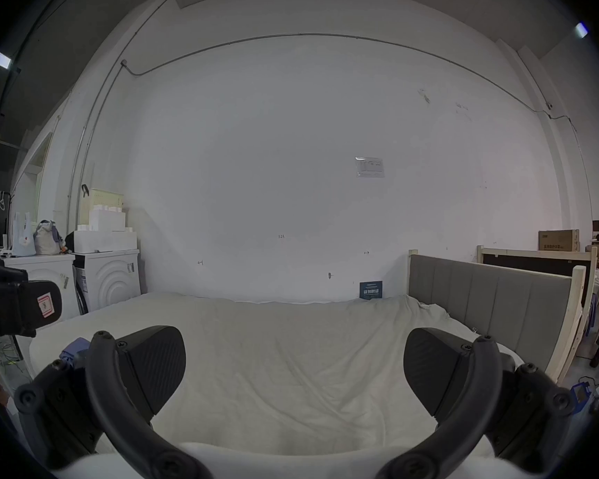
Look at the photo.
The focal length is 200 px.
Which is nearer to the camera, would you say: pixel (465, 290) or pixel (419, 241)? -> pixel (465, 290)
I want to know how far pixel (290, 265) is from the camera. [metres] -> 1.4 m
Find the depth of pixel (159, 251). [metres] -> 1.4 m
